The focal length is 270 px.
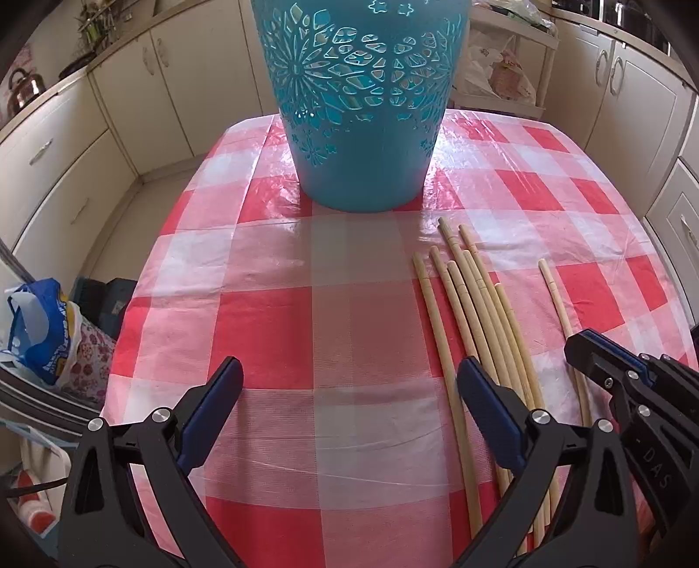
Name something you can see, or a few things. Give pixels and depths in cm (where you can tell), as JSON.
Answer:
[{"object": "tall turquoise cut-out basket", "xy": [363, 131], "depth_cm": 12.4}, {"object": "red-and-white checked table", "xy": [271, 315], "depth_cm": 13.9}, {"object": "blue bag", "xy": [39, 332]}]

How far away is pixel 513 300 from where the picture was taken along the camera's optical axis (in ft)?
0.450

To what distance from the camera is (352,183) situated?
15.9 cm

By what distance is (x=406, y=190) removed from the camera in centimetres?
17.3

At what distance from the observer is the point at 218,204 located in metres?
0.193

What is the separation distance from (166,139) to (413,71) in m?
1.261

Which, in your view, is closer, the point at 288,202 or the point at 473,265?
the point at 473,265

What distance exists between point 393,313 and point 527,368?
0.263 ft

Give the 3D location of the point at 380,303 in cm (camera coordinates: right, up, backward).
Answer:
(1.7, -1.0, -14.1)

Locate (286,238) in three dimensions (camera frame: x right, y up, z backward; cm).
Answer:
(-3.9, 3.0, -16.9)

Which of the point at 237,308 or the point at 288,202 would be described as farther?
the point at 288,202

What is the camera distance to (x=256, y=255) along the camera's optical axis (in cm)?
16.2

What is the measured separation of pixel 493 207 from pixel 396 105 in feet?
0.381

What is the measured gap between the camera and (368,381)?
4.65 inches

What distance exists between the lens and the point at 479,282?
0.469ft

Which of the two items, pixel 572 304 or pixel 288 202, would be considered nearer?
pixel 572 304

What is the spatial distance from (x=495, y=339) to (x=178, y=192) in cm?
122.9

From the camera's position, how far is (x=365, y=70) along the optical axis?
0.092m
